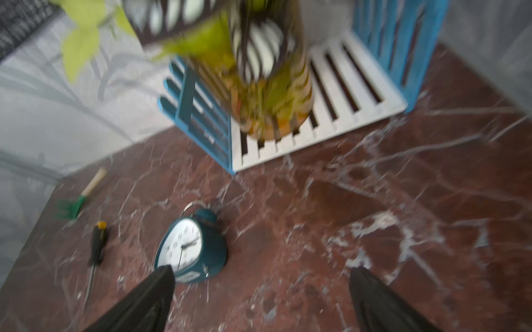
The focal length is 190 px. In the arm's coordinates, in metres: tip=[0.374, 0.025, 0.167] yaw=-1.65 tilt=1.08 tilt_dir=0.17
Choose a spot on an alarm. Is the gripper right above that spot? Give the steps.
Alarm: at (192, 248)
Where the gripper would land: (317, 285)
Error right in the picture ~ -0.153 m
Error up in the picture ~ 0.040 m
Picture right, in the arm's axes = (cos(yaw), sin(yaw)) = (cos(-1.65), sin(-1.65)) = (-0.079, -0.997)
Picture up, in the arm's axes = (-sin(yaw), cos(yaw)) = (0.997, -0.079)
Move = error right * picture right + error up * picture up = -0.153 * (-0.079, -0.997) + 0.040 * (0.997, -0.079) = (0.052, 0.149) m
Target = tip + move = (0.374, 0.025) + (0.052, 0.149) = (0.426, 0.174) m
Length of the move = sqrt(0.052**2 + 0.149**2) = 0.158 m
Lined up (within 0.02 m)? 0.158 >= 0.02, so no
